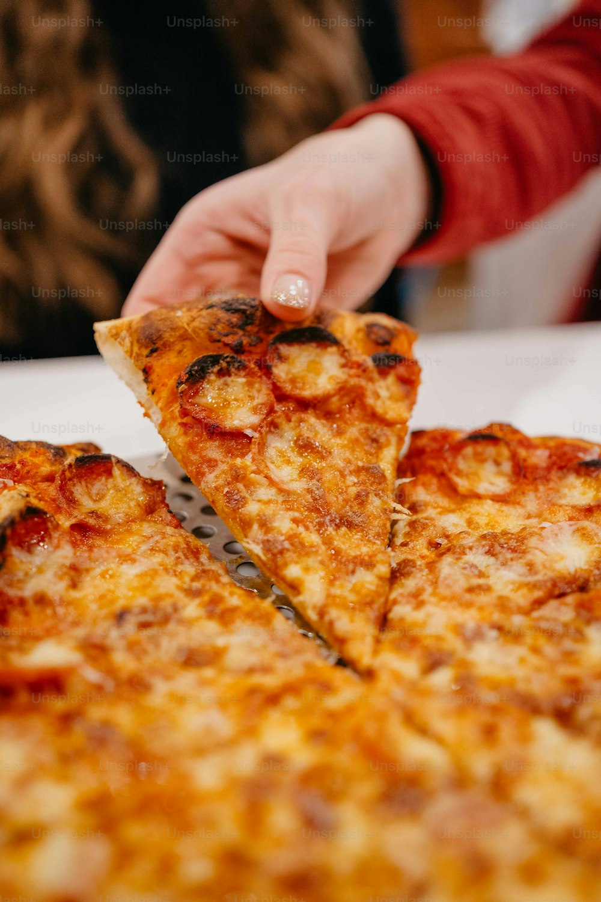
Width of the pepperoni located at (x=225, y=392) please. Close to 0.039 m.
